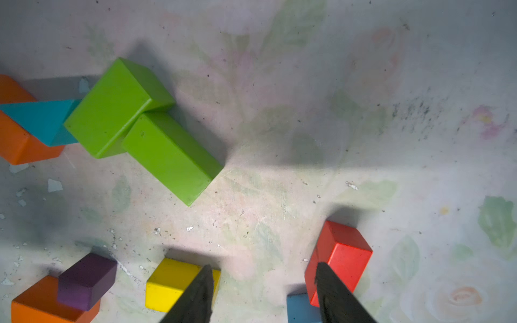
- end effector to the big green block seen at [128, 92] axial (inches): 2
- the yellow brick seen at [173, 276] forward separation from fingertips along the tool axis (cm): 4
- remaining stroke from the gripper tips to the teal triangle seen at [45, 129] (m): 0.06
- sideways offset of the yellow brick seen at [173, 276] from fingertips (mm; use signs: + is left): 79
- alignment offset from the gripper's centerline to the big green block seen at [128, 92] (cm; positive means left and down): 8, -7
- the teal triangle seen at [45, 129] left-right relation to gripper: left
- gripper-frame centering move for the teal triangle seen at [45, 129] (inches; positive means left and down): 6, -2
